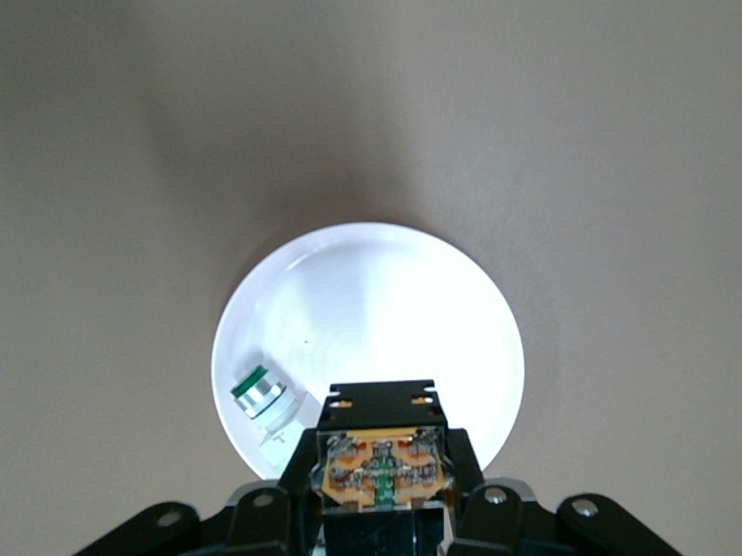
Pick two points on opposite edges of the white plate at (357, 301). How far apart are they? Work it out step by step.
Actual span ≈ 17.9 cm
Edge pixels: (212, 355), (519, 340)
Span in the image = √((519 - 212)² + (355 - 340)²) = 307 px
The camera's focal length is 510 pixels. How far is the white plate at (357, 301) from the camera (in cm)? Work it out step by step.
Depth = focal length × actual span / span in the image = 510 × 17.9 / 307 = 29.7 cm
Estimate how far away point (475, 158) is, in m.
0.292
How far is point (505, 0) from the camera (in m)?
0.277
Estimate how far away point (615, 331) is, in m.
0.316
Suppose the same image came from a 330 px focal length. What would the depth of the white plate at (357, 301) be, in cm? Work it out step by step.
Depth = focal length × actual span / span in the image = 330 × 17.9 / 307 = 19.2 cm
